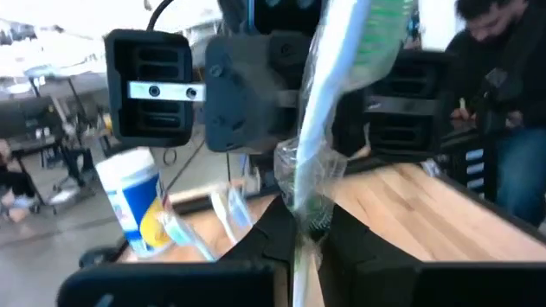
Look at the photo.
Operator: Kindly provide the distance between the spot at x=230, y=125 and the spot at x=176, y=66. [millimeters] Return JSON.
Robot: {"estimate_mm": 51}
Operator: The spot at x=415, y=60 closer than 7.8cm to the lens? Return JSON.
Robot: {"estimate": false}
